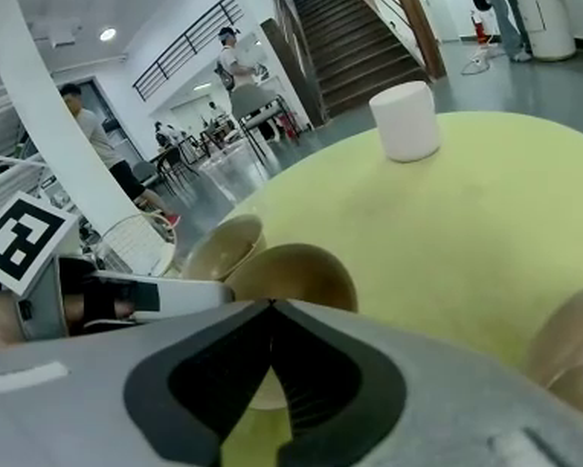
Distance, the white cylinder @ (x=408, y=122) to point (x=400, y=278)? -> about 19.5 centimeters
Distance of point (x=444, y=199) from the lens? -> about 21.9 centimeters
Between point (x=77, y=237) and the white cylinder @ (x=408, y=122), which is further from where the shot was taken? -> the white cylinder @ (x=408, y=122)
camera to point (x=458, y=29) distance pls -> about 233.6 centimeters
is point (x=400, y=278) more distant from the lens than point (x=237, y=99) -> no
